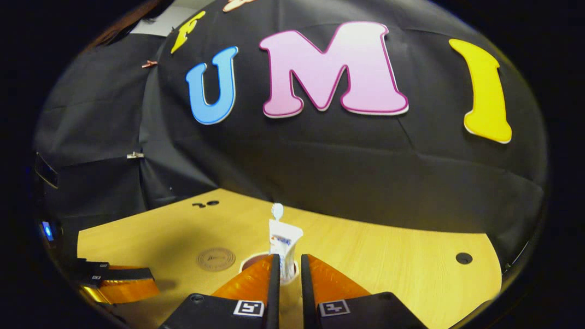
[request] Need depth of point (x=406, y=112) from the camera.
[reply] About 298 mm
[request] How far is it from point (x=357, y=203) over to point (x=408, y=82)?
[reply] About 365 mm
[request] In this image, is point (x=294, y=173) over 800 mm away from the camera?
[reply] Nope
